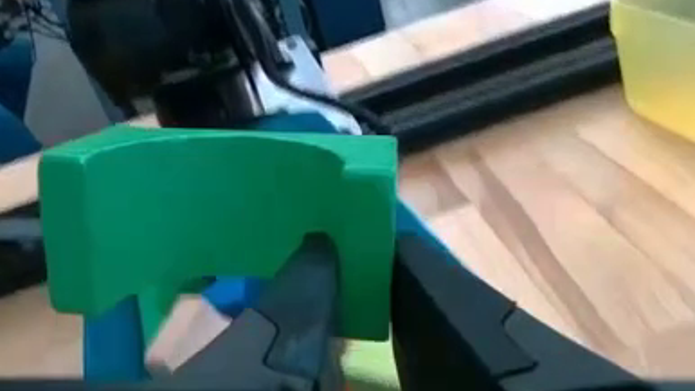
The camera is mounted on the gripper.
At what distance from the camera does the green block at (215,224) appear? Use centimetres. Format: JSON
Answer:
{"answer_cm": 11.6}
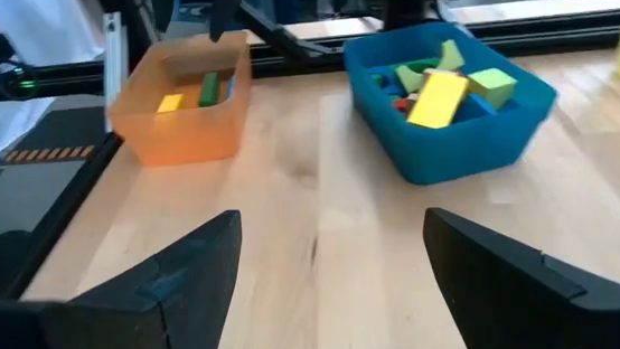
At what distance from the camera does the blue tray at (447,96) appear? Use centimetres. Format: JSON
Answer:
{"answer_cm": 29.1}
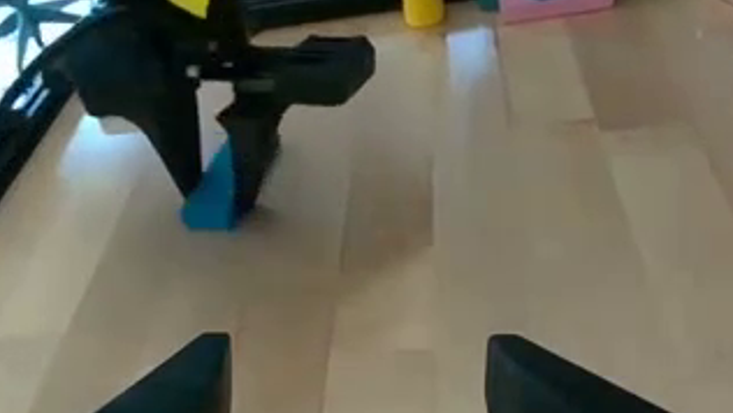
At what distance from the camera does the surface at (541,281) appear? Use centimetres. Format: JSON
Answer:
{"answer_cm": 35.0}
